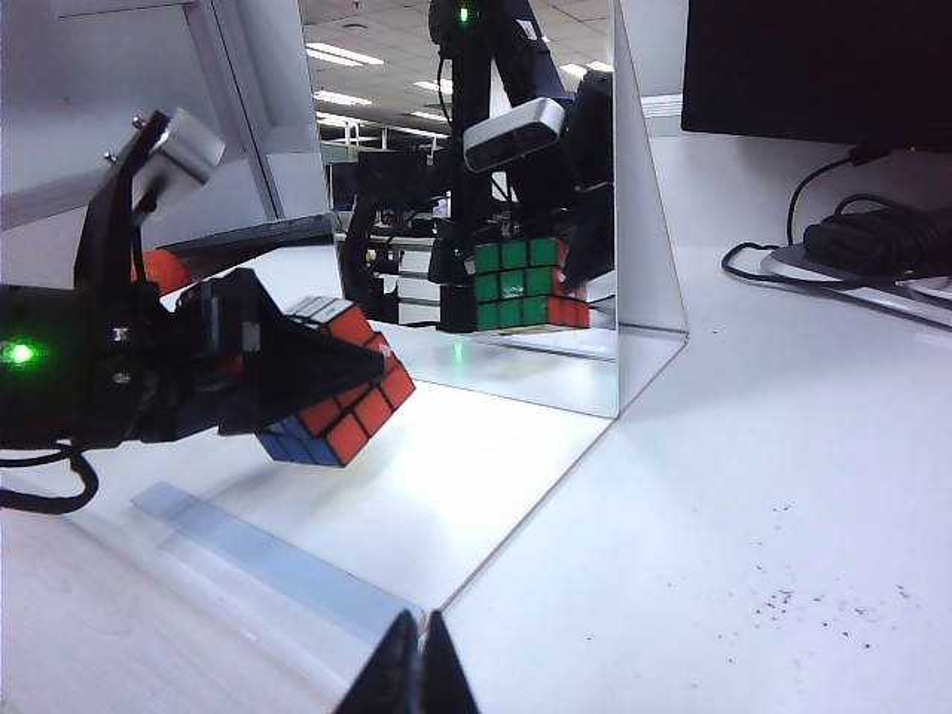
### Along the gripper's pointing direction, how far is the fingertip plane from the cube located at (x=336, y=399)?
183 mm.

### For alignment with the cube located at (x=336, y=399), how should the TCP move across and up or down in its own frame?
Left by 61 mm and down by 93 mm.

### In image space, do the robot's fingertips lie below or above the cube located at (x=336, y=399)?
Below.

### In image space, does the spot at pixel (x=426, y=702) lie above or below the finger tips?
Below.

